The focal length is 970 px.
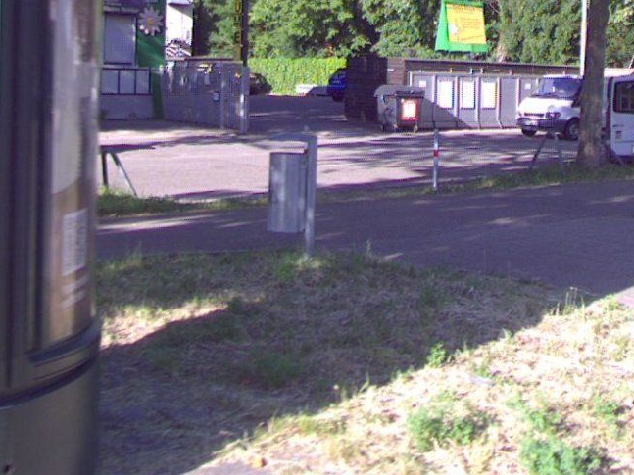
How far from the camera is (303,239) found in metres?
8.75

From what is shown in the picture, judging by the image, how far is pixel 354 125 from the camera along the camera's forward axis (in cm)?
3112

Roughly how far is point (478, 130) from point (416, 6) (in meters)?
17.9

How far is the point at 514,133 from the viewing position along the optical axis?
30.0 meters

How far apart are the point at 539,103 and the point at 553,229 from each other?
840 inches

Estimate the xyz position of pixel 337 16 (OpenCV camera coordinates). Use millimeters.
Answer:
(1192, -11942, 53692)

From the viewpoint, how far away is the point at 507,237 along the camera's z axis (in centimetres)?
893

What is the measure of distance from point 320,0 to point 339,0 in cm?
215

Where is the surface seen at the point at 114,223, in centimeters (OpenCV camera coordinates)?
(-197, -13, 954)

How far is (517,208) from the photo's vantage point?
435 inches

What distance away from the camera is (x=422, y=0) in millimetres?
47164

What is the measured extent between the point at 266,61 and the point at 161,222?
157 feet

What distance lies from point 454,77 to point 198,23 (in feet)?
124

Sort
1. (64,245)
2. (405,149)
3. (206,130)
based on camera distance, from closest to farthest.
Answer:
(64,245) < (405,149) < (206,130)

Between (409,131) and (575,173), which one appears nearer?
(575,173)

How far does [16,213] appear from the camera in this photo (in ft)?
32.2

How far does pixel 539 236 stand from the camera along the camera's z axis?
905 centimetres

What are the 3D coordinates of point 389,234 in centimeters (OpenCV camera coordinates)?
(67, -3, 900)

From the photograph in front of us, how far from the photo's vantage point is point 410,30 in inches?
1899

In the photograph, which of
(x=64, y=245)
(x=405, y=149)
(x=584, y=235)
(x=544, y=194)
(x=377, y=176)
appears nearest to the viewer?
(x=64, y=245)

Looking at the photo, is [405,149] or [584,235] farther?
[405,149]

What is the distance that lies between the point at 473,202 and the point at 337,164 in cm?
752

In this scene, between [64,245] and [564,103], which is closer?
[64,245]
